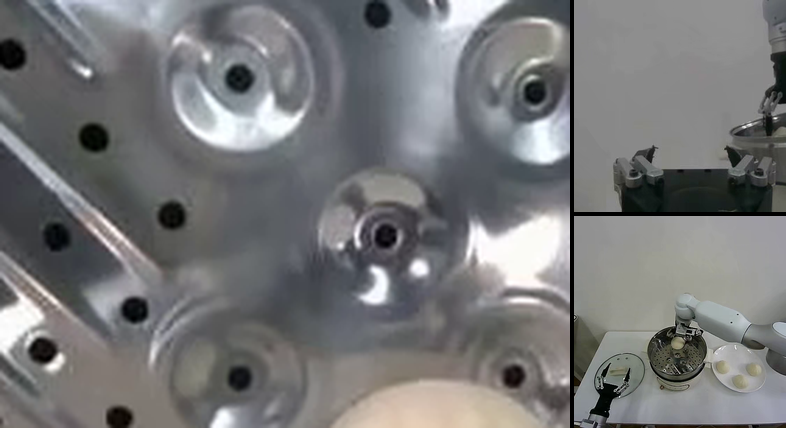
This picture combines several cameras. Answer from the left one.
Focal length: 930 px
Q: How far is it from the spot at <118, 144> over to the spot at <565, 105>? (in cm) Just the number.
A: 11
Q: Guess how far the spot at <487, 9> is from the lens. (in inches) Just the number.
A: 9
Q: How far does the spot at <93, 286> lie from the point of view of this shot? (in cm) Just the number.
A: 23
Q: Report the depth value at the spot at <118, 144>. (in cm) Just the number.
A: 22
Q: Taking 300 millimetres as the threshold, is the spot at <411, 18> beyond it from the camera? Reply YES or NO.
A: NO
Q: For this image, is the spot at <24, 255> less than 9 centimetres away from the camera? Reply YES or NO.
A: NO
